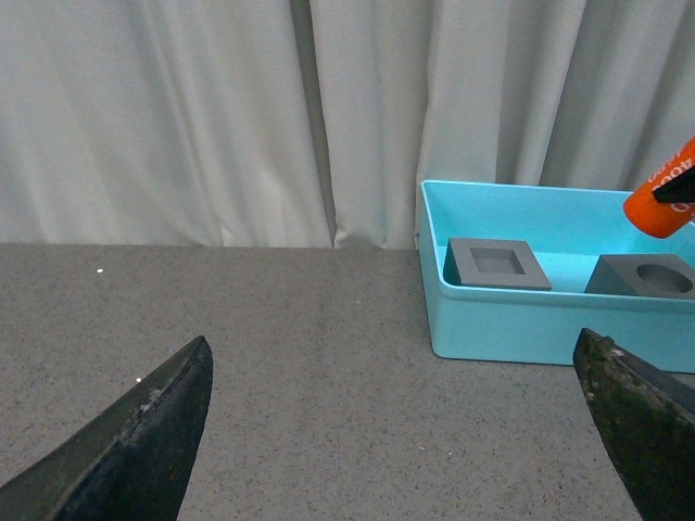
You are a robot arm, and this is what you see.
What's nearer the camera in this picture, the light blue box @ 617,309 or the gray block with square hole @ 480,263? The light blue box.
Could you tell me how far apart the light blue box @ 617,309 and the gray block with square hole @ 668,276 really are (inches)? 5 inches.
